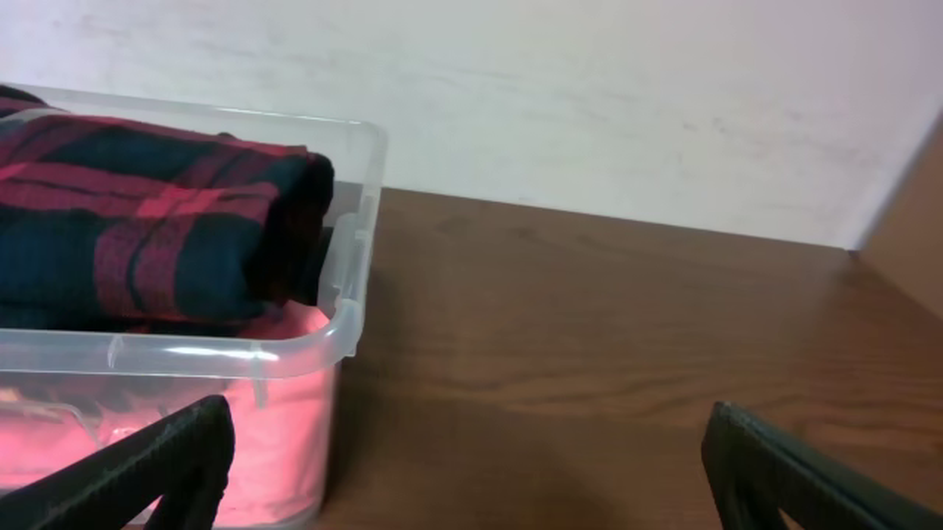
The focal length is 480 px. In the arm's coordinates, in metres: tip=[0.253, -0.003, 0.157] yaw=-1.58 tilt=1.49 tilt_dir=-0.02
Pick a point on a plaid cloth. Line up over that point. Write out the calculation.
Plaid cloth: pixel (162, 215)
Going straight down, the gripper lands: below the image
Error right in the image ~ -0.113 m
Error up in the image ~ 0.094 m
Image right, in the arm's axes = (cos(yaw), sin(yaw)) = (cos(-1.58), sin(-1.58)) = (-0.009, -1.000)
Image up, in the arm's axes = (-sin(yaw), cos(yaw)) = (1.000, -0.009)
Move = error right * image right + error up * image up = -0.113 * (-0.009, -1.000) + 0.094 * (1.000, -0.009) = (0.095, 0.112) m
Target = tip + move = (0.253, -0.003) + (0.095, 0.112) = (0.348, 0.109) m
Distance to move = sqrt(0.095**2 + 0.112**2) = 0.147 m
Already lined up (within 0.02 m)? 0.147 >= 0.02, so no
